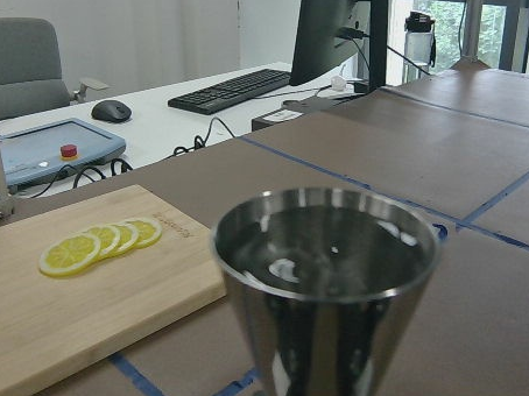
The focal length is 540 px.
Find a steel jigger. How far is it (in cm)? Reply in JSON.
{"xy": [329, 267], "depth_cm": 16.2}
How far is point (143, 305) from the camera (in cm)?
45.8
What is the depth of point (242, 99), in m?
1.44
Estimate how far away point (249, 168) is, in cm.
77.9
